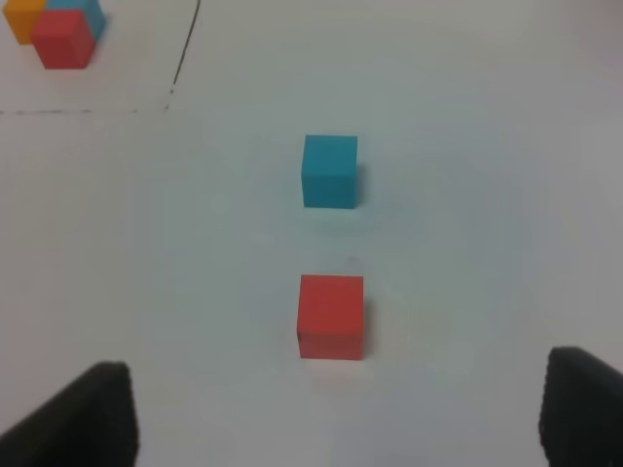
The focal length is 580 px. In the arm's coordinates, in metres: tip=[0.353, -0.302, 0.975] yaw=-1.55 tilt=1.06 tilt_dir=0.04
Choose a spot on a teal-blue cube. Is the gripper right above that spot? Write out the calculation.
Teal-blue cube: pixel (330, 172)
Going straight down, the gripper lands: below the image
Error right in the image ≈ 0.006 m
Error up in the image ≈ 0.253 m
Image right, in the arm's axes = (cos(yaw), sin(yaw)) = (cos(-1.55), sin(-1.55)) = (0.021, -1.000)
Image up, in the arm's axes = (-sin(yaw), cos(yaw)) = (1.000, 0.021)
Move = error right × image right + error up × image up = 0.006 × (0.021, -1.000) + 0.253 × (1.000, 0.021) = (0.253, -0.001) m
Target = tip + move = (0.353, -0.302) + (0.253, -0.001) = (0.606, -0.303) m
Length of the move = √(0.253² + (-0.001)²) = 0.253 m
Lined up (within 0.02 m)? 0.253 ≥ 0.02, so no
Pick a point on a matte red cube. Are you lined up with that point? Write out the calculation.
Matte red cube: pixel (330, 316)
Going straight down, the gripper lands: below the image
Error right in the image ≈ 0.004 m
Error up in the image ≈ 0.133 m
Image right, in the arm's axes = (cos(yaw), sin(yaw)) = (cos(-1.55), sin(-1.55)) = (0.021, -1.000)
Image up, in the arm's axes = (-sin(yaw), cos(yaw)) = (1.000, 0.021)
Move = error right × image right + error up × image up = 0.004 × (0.021, -1.000) + 0.133 × (1.000, 0.021) = (0.133, -0.001) m
Target = tip + move = (0.353, -0.302) + (0.133, -0.001) = (0.486, -0.303) m
Length of the move = √(0.133² + (-0.001)²) = 0.133 m
Lined up (within 0.02 m)? 0.133 ≥ 0.02, so no
